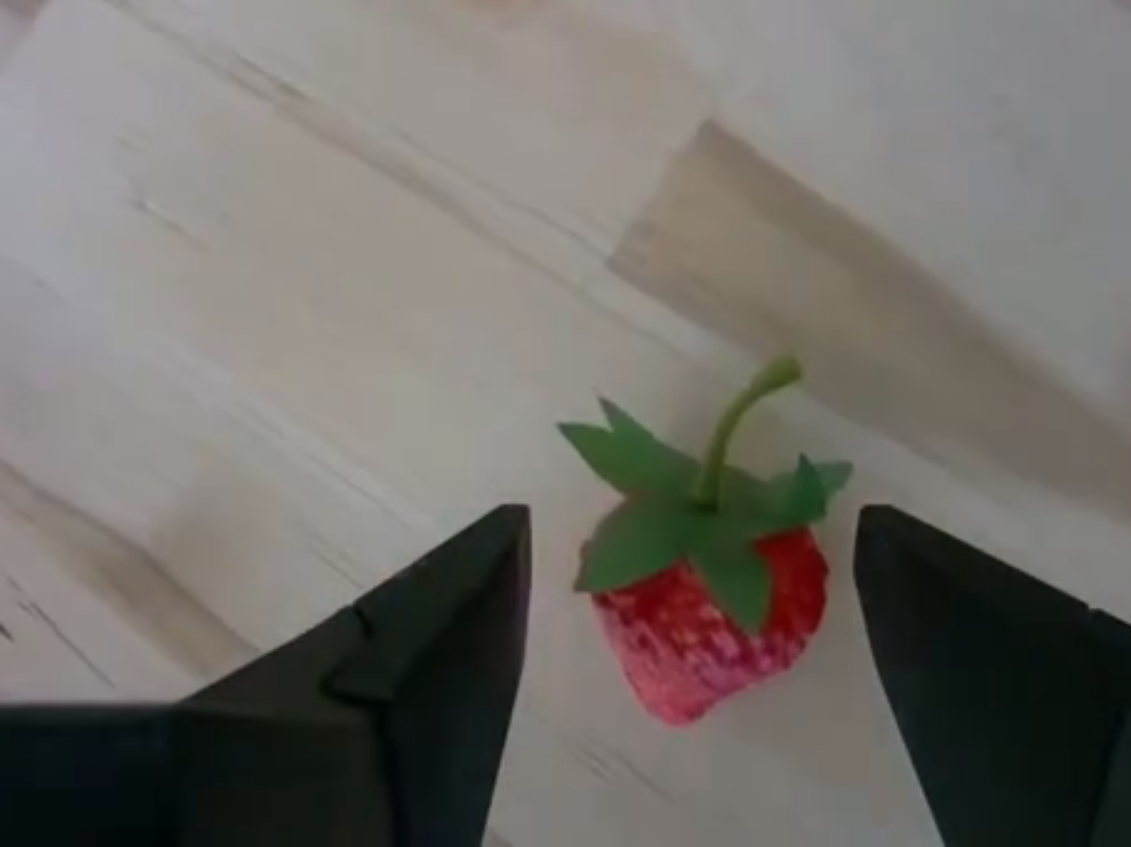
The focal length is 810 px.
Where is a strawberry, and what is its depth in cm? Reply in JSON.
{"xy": [707, 570], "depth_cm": 10.8}
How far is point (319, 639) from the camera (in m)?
0.067
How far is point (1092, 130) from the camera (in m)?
0.130
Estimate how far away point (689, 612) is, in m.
0.108
